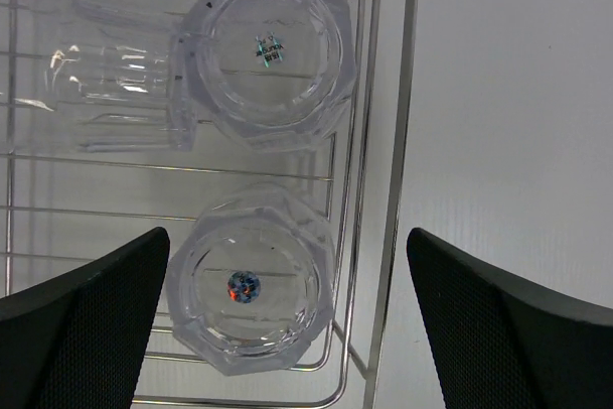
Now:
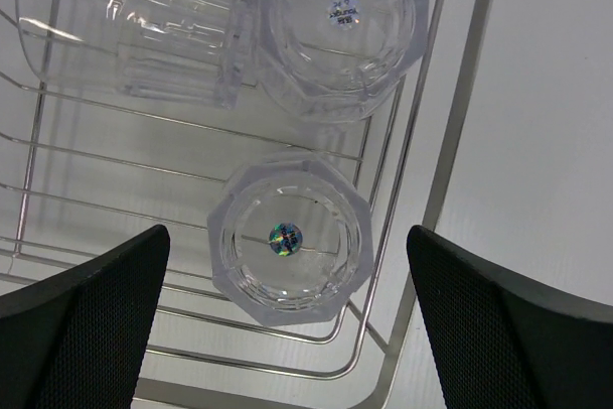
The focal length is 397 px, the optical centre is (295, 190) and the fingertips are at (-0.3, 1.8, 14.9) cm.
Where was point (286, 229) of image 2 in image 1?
[243, 277]
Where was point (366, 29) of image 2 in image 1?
[295, 62]
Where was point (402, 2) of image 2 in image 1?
[326, 29]
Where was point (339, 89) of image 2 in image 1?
[278, 124]
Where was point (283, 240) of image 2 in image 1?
[241, 287]
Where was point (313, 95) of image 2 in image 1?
[253, 135]
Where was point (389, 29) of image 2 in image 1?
[317, 58]
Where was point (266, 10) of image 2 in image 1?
[193, 58]
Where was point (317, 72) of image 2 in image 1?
[252, 111]
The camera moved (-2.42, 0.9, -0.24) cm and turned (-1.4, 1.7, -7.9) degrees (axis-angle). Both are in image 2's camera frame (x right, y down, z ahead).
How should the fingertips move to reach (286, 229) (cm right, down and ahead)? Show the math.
Match in image 1: (243, 277)
Lens distortion: small
With the camera's turn undone = (243, 277) rotated by (1.4, -1.7, 7.9) degrees = (220, 259)
Disparity in x = 220 - 286 = -66 px
Pixels from centre = 220 - 295 = -75 px
Depth = (focal length * move right - pixels from centre * move ahead) / disparity = (397 * (-2.42) - (-75) * (-0.24)) / (-66) = (-960.74 - 18) / (-66) = -978.74 / (-66) = 14.8 cm
Right of the camera = (x - centre x) * depth / focal length = (286 - 295) * 14.8 / 397 = -0.3 cm
Down from the camera = (y - centre y) * depth / focal length = (229 - 190) * 14.8 / 397 = 1.5 cm
From the fingertips = (right, down, depth) - fingertips = (-0.3, 1.5, 14.8) - (-0.3, 1.8, 14.9) = (0.0, -0.3, -0.1) cm
Between the fingers? yes
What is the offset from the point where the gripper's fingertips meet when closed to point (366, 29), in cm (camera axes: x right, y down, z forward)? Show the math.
Match in image 1: (295, 62)
Lens distortion: small
With the camera's turn undone = (295, 62) rotated by (1.4, -1.7, 7.9) degrees = (302, 52)
Disparity in x = 302 - 366 = -64 px
Pixels from centre = 302 - 295 = 7 px
Depth = (focal length * move right - pixels from centre * move ahead) / disparity = (397 * (-2.42) - 7 * (-0.24)) / (-64) = (-960.74 - (-1.68)) / (-64) = -959.06 / (-64) = 15.0 cm
Right of the camera = (x - centre x) * depth / focal length = (366 - 295) * 15.0 / 397 = 2.7 cm
Down from the camera = (y - centre y) * depth / focal length = (29 - 190) * 15.0 / 397 = -6.1 cm
From the fingertips = (right, down, depth) - fingertips = (2.7, -6.1, 15.0) - (-0.3, 1.8, 14.9) = (3.0, -7.9, 0.1) cm
Between the fingers? no
